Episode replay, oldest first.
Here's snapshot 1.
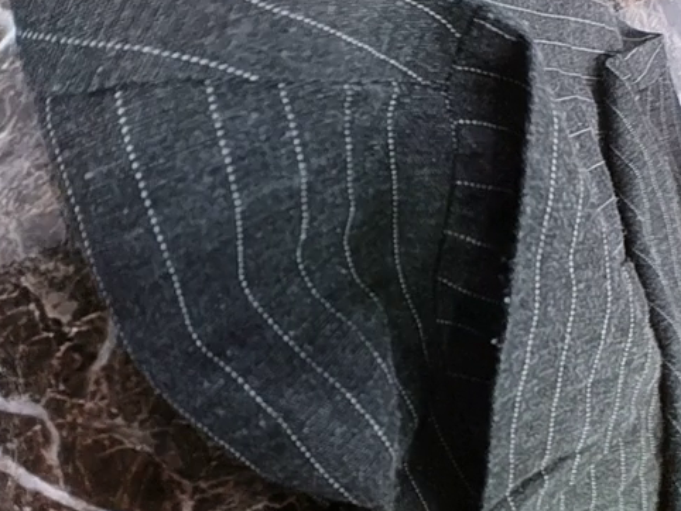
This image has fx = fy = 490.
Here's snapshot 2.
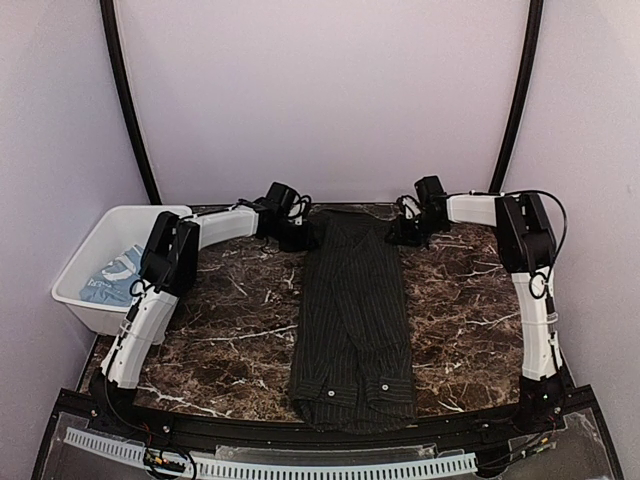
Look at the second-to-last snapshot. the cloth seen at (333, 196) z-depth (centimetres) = 10
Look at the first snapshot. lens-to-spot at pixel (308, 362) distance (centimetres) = 9
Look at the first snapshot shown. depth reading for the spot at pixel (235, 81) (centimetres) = 9
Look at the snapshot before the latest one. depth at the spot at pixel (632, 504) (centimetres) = 13
